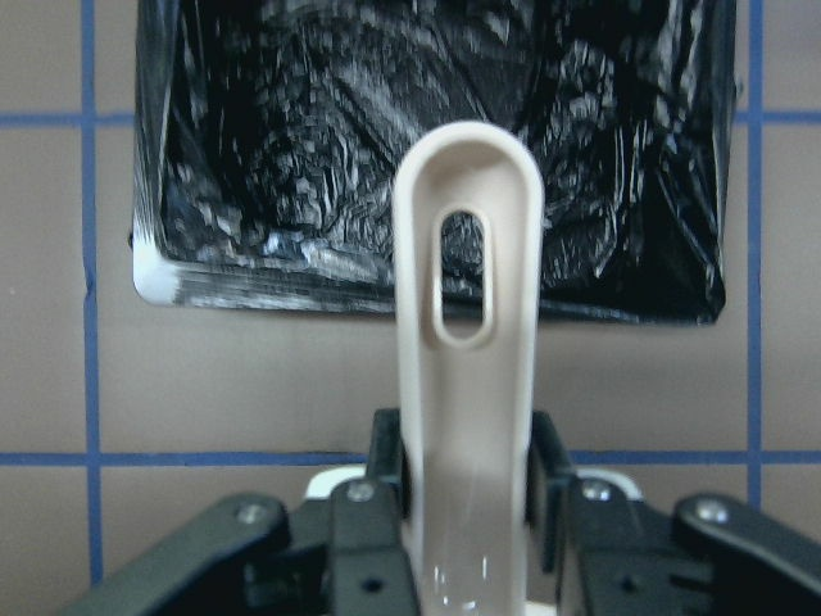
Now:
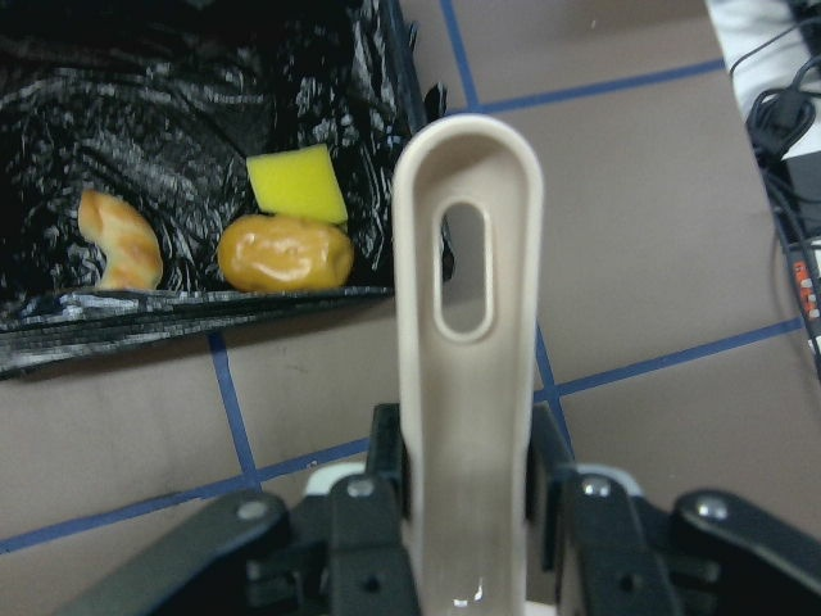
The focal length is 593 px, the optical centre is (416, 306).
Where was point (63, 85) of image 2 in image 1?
[327, 4]
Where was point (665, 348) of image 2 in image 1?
out of view
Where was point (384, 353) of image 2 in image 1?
[592, 370]
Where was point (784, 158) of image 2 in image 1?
out of view
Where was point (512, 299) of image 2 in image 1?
moved
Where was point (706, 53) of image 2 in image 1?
out of view
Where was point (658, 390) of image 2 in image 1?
out of view
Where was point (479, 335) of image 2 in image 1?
moved
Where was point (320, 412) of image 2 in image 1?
hidden
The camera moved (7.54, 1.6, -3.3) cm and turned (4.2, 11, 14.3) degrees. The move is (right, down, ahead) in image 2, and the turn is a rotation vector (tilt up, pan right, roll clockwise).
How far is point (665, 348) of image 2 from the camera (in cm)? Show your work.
Same point in image 1: out of view, so can't triangulate
Depth: about 48.5 cm
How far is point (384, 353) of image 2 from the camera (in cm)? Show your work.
Same point in image 1: (592, 370)
Lens distortion: small
With the camera's turn undone = (592, 370) rotated by (-4.2, -11, -14.3) degrees = (491, 380)
Disparity in x = 491 - 384 = 107 px
Pixels from centre = 491 - 416 = 75 px
Depth = (focal length * move right - pixels from centre * move ahead) / disparity = (593 * 7.54 - 75 * (-3.3)) / 107 = (4471.22 - (-247.5)) / 107 = 4718.72 / 107 = 44.1 cm
